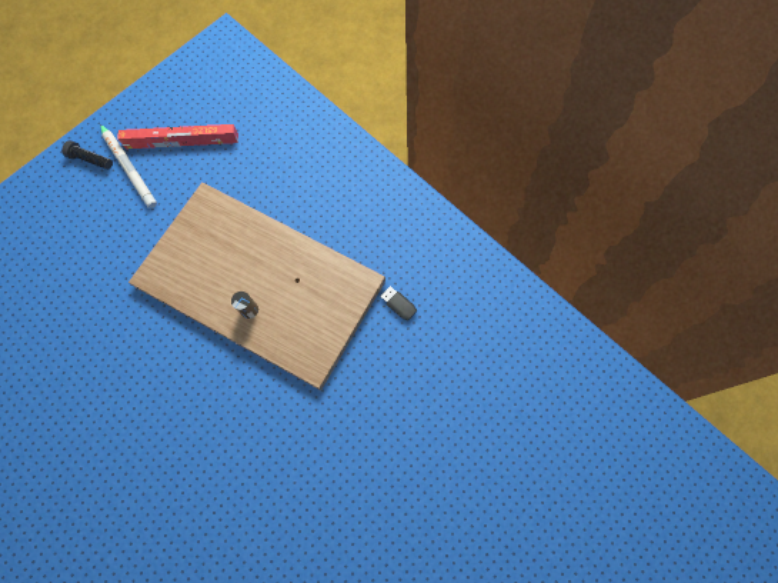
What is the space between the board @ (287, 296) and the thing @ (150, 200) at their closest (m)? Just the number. 0.03
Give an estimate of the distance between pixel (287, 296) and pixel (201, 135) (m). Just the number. 0.20
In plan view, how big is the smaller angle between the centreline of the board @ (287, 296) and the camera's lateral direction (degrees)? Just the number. 29
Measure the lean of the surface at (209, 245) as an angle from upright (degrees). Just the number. 90
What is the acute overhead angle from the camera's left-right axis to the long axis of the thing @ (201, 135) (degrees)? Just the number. 3
